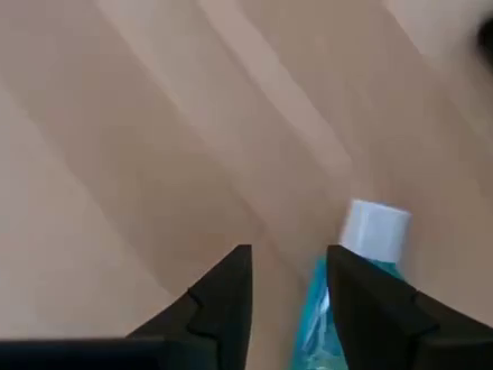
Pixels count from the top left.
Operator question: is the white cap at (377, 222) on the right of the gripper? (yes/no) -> Yes.
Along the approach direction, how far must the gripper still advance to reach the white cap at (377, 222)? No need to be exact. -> 4 centimeters.
